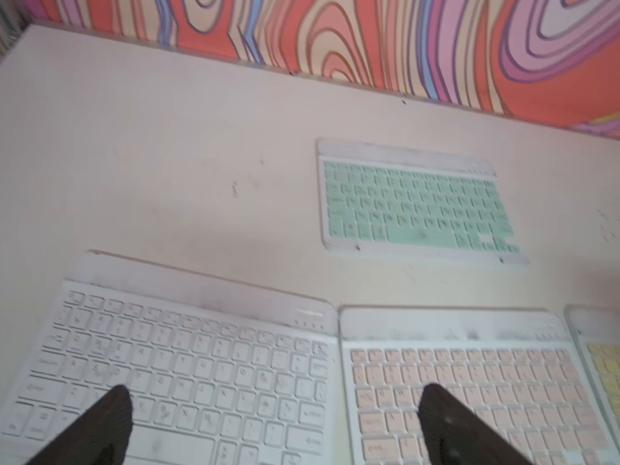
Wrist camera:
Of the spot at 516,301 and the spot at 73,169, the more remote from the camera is the spot at 516,301.
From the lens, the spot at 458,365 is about 29.7 centimetres away.
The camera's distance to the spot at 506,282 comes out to 35.7 centimetres.
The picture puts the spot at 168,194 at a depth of 30.0 centimetres.
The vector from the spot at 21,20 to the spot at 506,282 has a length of 70.1 centimetres.
